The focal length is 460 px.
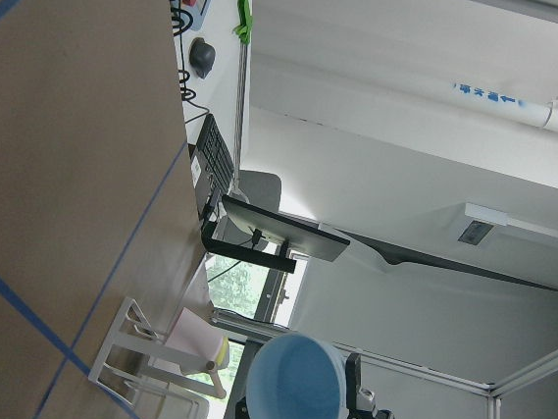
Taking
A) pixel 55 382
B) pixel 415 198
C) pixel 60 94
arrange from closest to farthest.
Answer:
pixel 60 94
pixel 55 382
pixel 415 198

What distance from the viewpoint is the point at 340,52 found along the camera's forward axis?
101.89 inches

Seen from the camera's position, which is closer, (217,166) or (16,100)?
(16,100)

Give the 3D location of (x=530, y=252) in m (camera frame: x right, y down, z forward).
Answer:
(1.552, 0.267, 2.769)

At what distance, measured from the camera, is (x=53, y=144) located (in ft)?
1.474

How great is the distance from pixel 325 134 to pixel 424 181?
61.7 cm

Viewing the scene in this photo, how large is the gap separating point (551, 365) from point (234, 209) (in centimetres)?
86.0

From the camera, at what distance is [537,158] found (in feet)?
7.772

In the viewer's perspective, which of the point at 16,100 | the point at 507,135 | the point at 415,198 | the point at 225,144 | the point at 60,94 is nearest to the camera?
the point at 16,100

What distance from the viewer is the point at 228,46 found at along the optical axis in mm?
1250

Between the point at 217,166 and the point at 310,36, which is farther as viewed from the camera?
the point at 310,36

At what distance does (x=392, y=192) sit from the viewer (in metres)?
2.678

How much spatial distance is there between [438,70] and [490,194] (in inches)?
31.14

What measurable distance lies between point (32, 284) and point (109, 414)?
402 millimetres

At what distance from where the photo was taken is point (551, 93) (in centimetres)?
264.6

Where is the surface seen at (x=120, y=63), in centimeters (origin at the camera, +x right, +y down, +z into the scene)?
(-18.1, -16.7, 52.9)

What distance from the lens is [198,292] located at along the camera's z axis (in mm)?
1191

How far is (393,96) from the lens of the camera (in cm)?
254.1

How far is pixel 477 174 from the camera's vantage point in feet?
7.794

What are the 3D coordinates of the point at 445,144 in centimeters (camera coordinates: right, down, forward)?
(88.2, -34.3, 239.3)

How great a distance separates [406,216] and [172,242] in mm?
2187

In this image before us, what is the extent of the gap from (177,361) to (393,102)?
7.060ft
